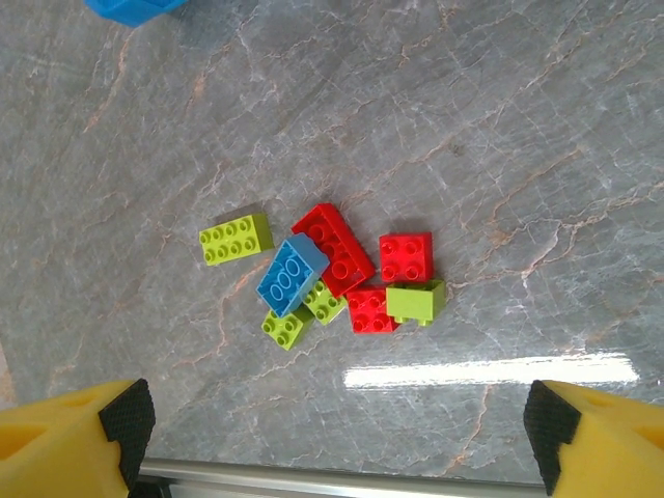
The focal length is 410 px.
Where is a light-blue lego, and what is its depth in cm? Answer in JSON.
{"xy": [298, 265], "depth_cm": 28.6}
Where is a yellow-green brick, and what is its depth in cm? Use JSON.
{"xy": [243, 238], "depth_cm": 33.8}
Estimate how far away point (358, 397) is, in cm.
32.8
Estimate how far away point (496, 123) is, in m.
0.251
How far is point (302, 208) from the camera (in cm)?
32.8
